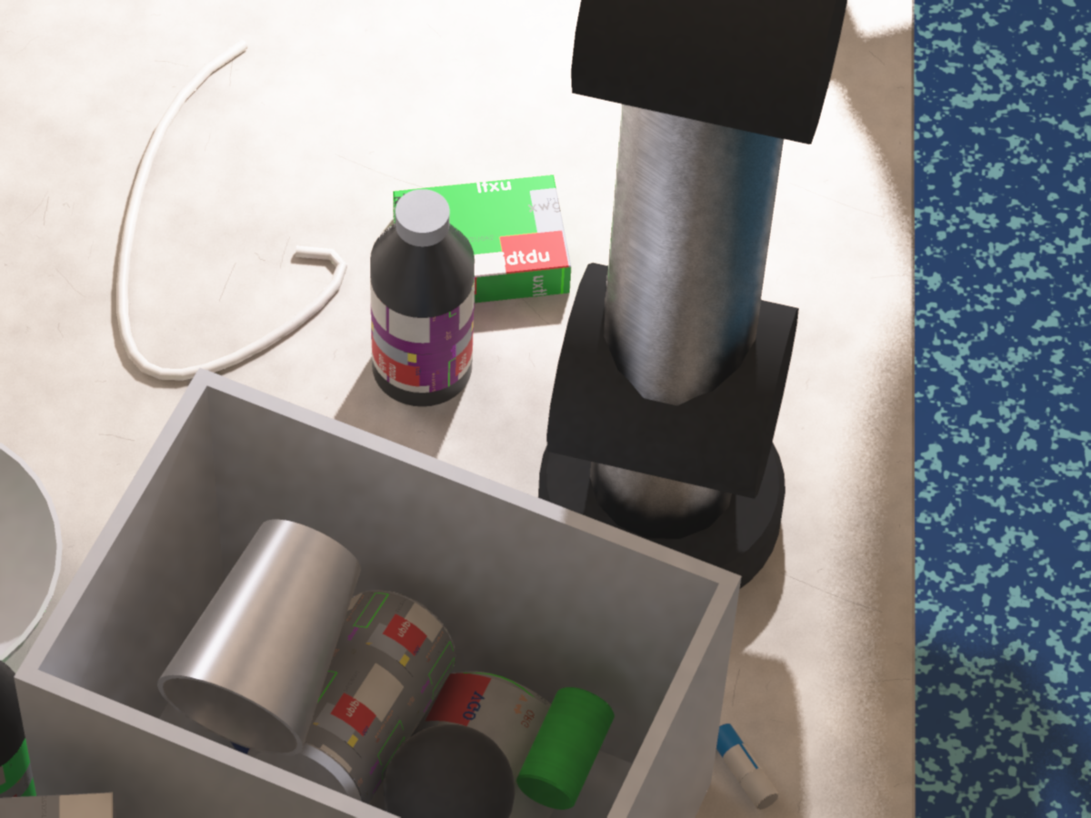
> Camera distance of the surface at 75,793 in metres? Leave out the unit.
1.8
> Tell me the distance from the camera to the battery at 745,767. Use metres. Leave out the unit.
2.0
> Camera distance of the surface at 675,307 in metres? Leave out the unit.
1.8
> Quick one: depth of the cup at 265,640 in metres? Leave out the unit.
1.8
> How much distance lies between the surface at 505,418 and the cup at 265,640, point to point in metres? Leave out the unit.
0.4
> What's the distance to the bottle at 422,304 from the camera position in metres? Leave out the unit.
2.0
